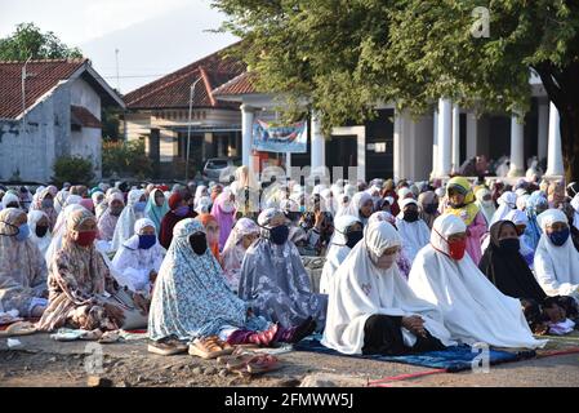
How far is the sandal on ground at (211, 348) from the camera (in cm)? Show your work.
Edge pixels: (187, 351), (234, 347)
True span ≈ 33.0 cm
Apparent span = √((234 − 187)² + (351 − 347)²) = 47 px
Focal length ≈ 1020 px
Distance from the camera = focal length × true span ÷ apparent span = 1020 × 33.0 ÷ 47 = 716.2 cm
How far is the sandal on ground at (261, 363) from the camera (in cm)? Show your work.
Edge pixels: (245, 365), (280, 362)
True span ≈ 22.6 cm
Apparent span = √((280 − 245)² + (365 − 362)²) = 35 px
Distance from the camera = focal length × true span ÷ apparent span = 1020 × 22.6 ÷ 35 = 658.6 cm
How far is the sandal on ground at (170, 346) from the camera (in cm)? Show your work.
Edge pixels: (147, 348), (187, 345)
True span ≈ 29.6 cm
Apparent span = √((187 − 147)² + (348 − 345)²) = 40 px
Distance from the camera = focal length × true span ÷ apparent span = 1020 × 29.6 ÷ 40 = 754.8 cm
